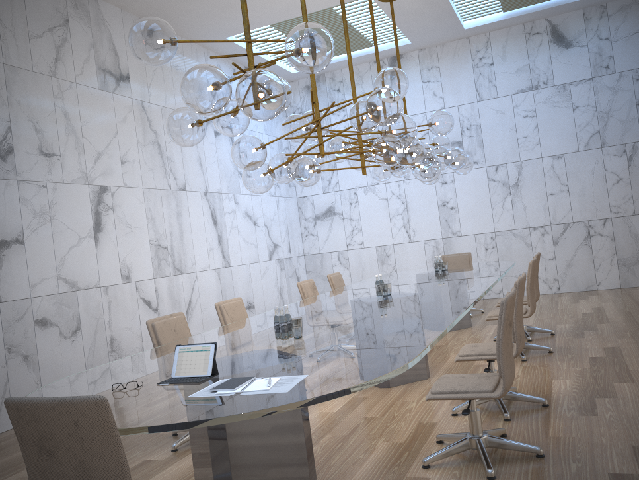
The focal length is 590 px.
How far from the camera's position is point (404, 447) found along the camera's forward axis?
3918 millimetres

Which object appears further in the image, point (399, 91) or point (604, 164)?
point (604, 164)

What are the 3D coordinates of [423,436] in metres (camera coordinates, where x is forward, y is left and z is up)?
(4.09, -0.73, -1.37)

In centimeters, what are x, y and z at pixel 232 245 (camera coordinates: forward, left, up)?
(1000, 149, -10)

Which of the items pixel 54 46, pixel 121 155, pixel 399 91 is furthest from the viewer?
pixel 121 155

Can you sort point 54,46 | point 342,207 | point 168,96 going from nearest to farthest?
point 54,46, point 168,96, point 342,207

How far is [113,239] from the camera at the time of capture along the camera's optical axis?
292 inches

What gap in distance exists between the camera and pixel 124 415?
2348 millimetres

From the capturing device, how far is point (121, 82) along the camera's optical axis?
790 centimetres

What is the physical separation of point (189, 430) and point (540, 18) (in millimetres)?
10081

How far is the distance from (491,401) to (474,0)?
7287mm

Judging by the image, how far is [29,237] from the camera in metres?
6.26

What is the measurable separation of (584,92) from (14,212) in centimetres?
929

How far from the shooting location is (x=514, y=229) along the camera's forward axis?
10967mm

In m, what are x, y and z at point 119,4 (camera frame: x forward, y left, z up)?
(7.92, 2.71, 3.19)

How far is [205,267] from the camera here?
362 inches

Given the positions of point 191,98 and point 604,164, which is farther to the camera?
point 604,164

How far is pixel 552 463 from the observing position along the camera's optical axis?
3.37 m

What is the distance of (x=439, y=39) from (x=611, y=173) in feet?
13.0

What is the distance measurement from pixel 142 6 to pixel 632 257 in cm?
893

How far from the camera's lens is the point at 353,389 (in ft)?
7.65

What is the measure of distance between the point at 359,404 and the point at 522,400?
1.38 m
